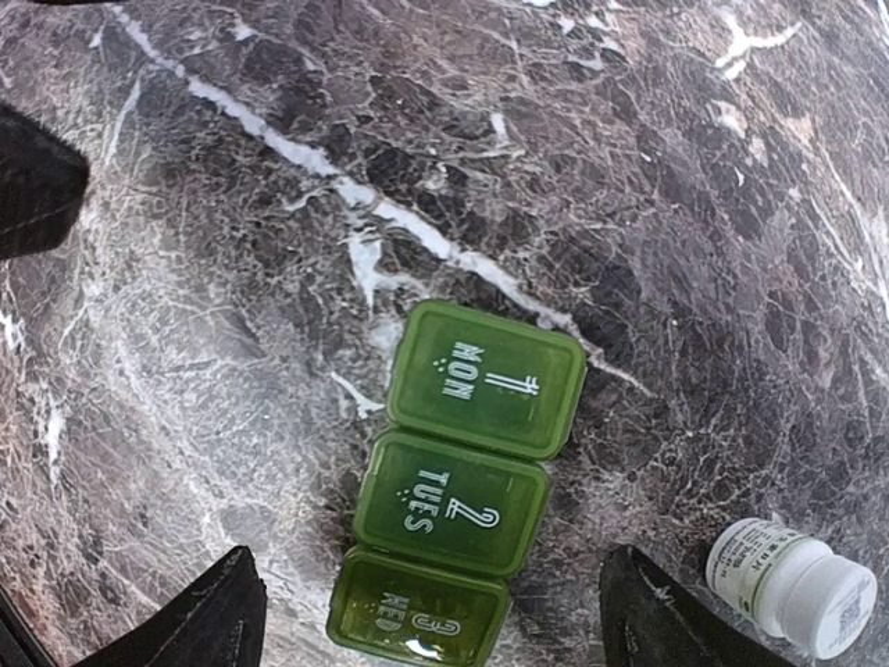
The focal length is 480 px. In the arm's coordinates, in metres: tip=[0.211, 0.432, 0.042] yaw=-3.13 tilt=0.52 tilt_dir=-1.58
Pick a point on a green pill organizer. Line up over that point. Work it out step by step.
Green pill organizer: at (486, 381)
Where the gripper would land: (433, 568)
Gap right in the image ≈ 0.011 m
Gap up in the image ≈ 0.042 m
Image right, in the arm's axes = (cos(yaw), sin(yaw)) = (cos(-3.13), sin(-3.13)) = (-1.000, -0.012)
Image up, in the arm's axes = (-sin(yaw), cos(yaw)) = (0.012, -1.000)
Move = gap right · image right + gap up · image up = 0.011 · (-1.000, -0.012) + 0.042 · (0.012, -1.000) = (-0.010, -0.042) m
New position = tip + move = (0.211, 0.432) + (-0.010, -0.042) = (0.201, 0.390) m
Length of the move = √((-0.010)² + (-0.042)²) = 0.043 m
Lined up before the move (within 0.02 m)? 0.043 ≥ 0.02, so no
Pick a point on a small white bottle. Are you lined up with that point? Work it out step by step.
Small white bottle: at (779, 575)
Where the gripper would land: (433, 568)
Gap right in the image ≈ 0.090 m
Gap up in the image ≈ -0.011 m
Image right, in the arm's axes = (cos(yaw), sin(yaw)) = (cos(-3.13), sin(-3.13)) = (-1.000, -0.012)
Image up, in the arm's axes = (-sin(yaw), cos(yaw)) = (0.012, -1.000)
Move = gap right · image right + gap up · image up = 0.090 · (-1.000, -0.012) + (-0.011) · (0.012, -1.000) = (-0.090, 0.010) m
New position = tip + move = (0.211, 0.432) + (-0.090, 0.010) = (0.121, 0.442) m
Length of the move = √((-0.090)² + 0.010²) = 0.091 m
Lined up (within 0.02 m)? 0.091 ≥ 0.02, so no
